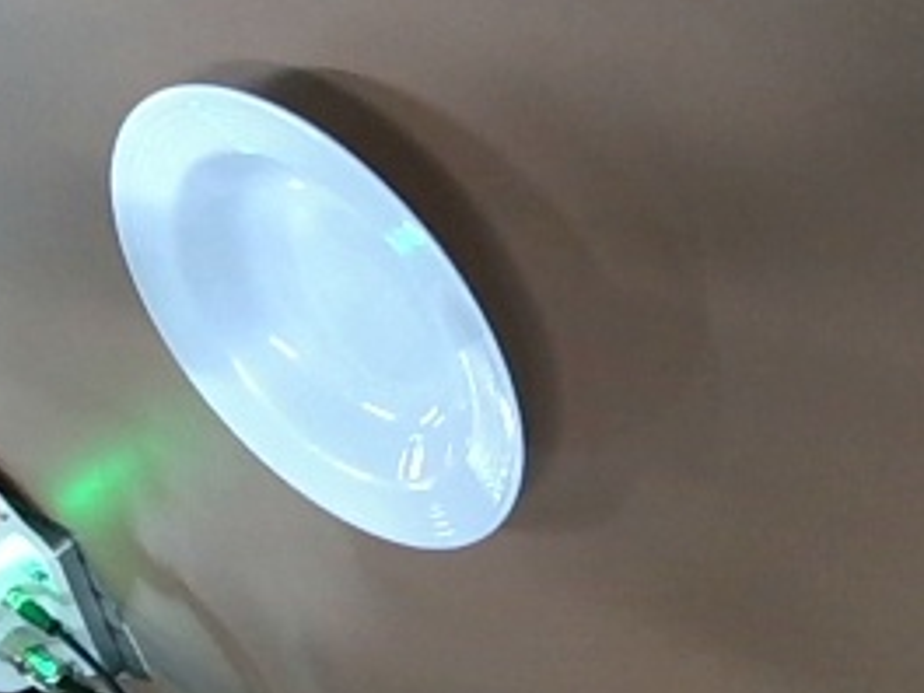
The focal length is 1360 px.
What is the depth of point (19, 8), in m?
0.607
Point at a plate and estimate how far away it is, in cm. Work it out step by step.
Position in the image: (316, 316)
Endpoints: (122, 122), (508, 508)
Size in pixels = sqrt((508 - 122)^2 + (508 - 122)^2) = 546 px
True size ≈ 21.7 cm
Distance from the camera = focal length * true size / size in pixels = 1360 * 21.7 / 546 = 54.1 cm
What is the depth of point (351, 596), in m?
0.760
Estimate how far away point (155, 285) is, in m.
0.601
